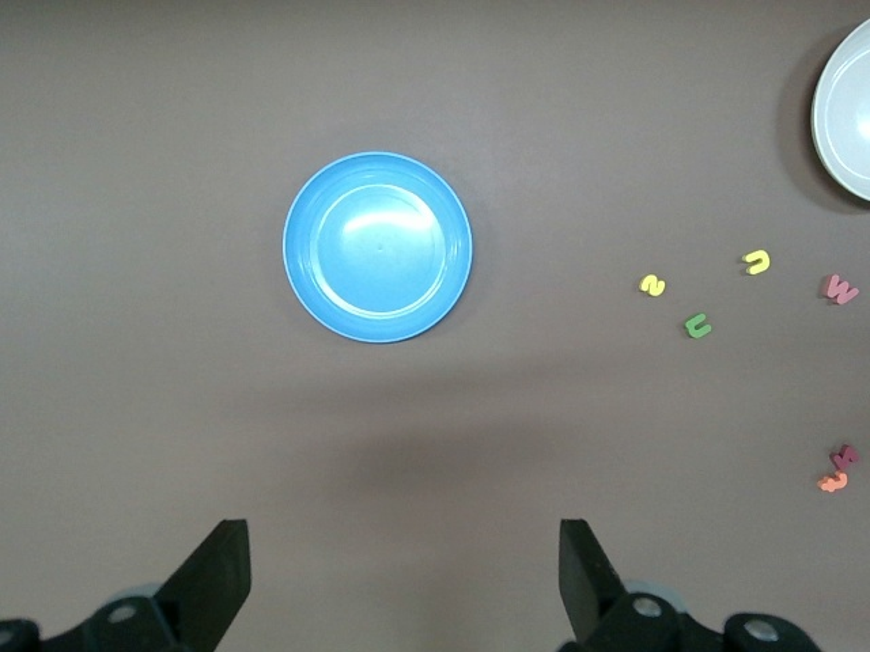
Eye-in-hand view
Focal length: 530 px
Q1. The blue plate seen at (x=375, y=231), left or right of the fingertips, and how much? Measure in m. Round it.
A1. 0.06 m left

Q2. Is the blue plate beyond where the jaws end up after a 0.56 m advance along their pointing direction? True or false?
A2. false

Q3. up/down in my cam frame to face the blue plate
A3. up

